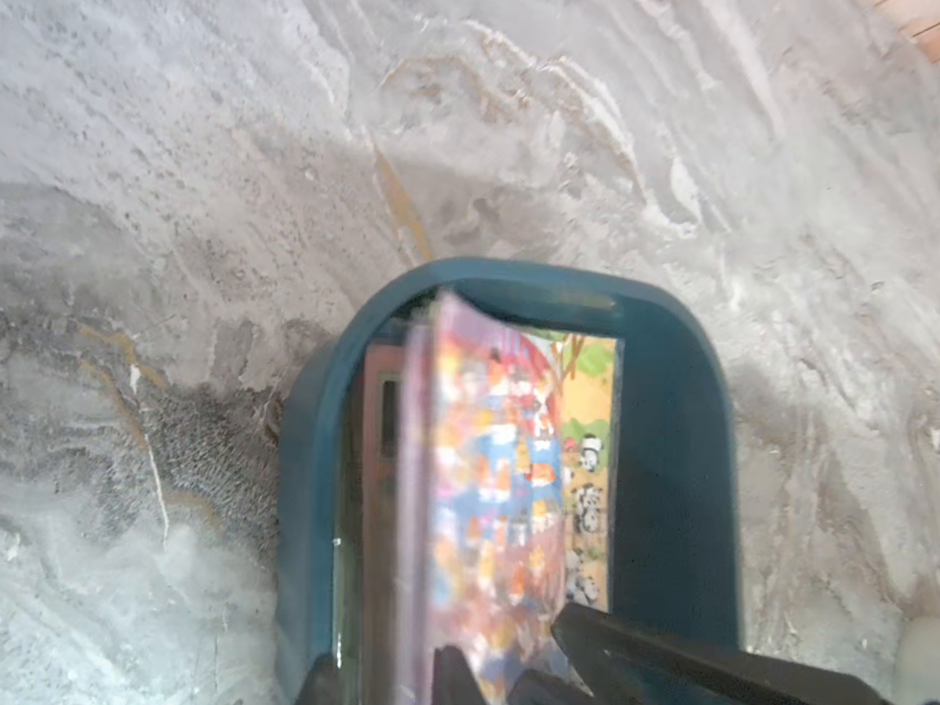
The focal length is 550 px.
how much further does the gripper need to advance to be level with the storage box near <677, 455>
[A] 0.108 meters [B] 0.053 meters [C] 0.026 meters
[A] 0.108 meters
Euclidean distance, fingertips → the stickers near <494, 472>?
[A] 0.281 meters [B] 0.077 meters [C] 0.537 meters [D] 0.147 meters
[B] 0.077 meters
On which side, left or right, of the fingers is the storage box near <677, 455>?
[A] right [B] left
[A] right
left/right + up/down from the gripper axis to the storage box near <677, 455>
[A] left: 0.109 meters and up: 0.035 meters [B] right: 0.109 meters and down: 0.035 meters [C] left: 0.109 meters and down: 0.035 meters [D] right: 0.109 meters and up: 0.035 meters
[B] right: 0.109 meters and down: 0.035 meters
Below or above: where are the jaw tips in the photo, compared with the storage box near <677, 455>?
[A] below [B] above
[A] below
